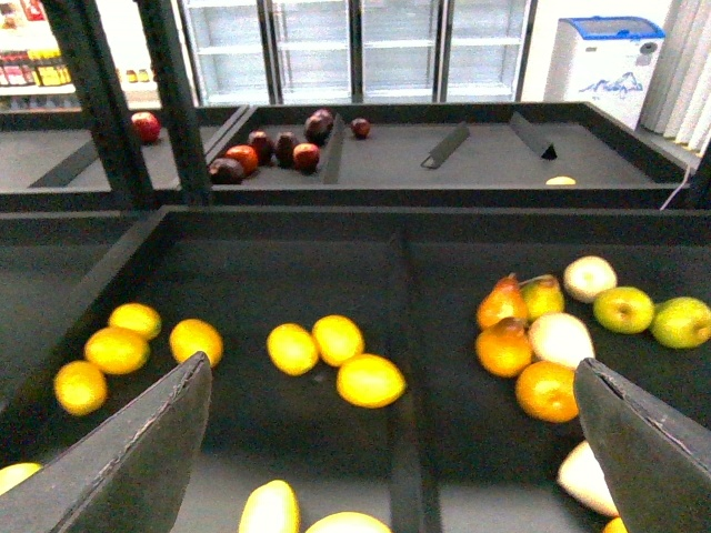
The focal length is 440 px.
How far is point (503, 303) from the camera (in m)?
0.665
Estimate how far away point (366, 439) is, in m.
0.543
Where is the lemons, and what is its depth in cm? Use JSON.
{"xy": [369, 381], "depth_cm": 55.9}
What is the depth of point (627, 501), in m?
0.084
